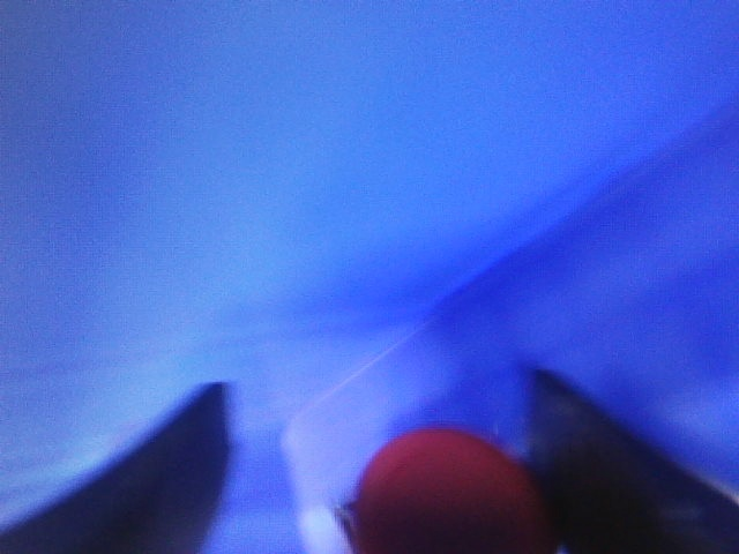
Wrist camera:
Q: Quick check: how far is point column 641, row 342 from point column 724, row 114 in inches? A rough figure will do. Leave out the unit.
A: 2
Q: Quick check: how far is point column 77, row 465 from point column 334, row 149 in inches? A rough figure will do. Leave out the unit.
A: 7
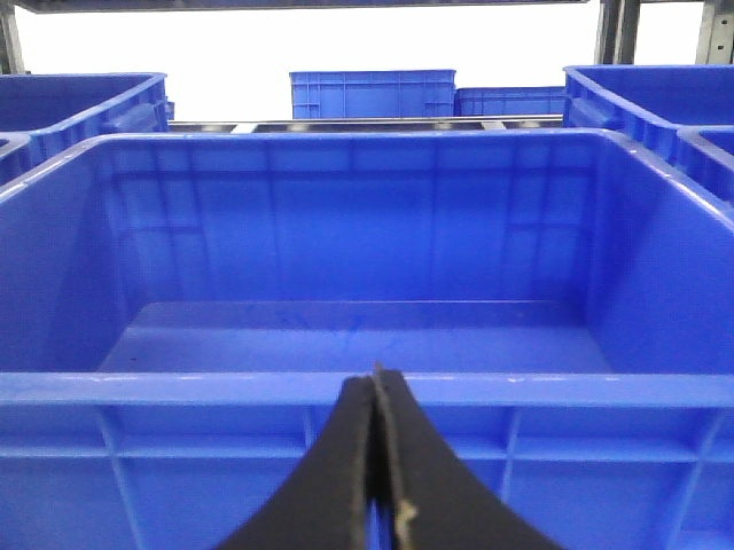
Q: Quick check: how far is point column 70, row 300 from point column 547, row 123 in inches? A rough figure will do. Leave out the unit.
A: 38
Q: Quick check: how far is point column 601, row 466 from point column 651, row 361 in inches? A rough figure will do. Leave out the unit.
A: 8
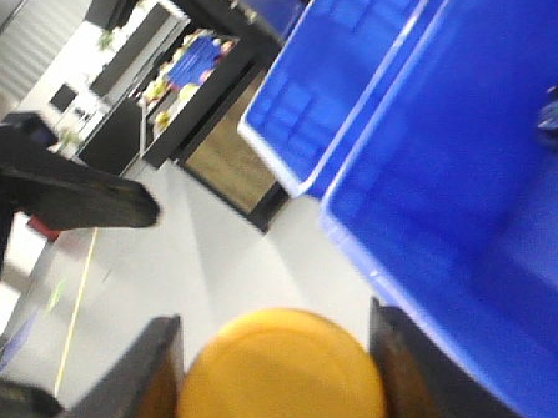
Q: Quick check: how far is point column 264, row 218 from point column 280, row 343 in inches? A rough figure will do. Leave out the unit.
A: 124
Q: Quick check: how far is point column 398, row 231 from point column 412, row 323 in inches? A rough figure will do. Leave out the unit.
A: 18
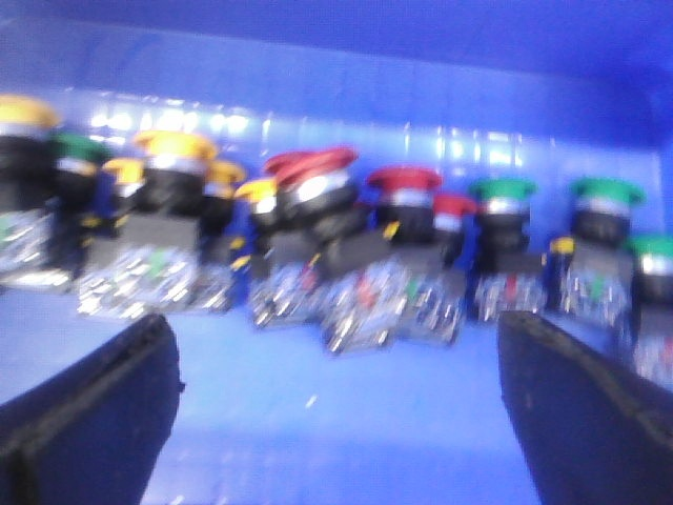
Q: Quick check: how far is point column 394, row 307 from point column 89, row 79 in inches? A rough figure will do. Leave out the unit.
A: 9
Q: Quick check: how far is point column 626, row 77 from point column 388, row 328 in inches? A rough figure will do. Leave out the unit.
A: 9
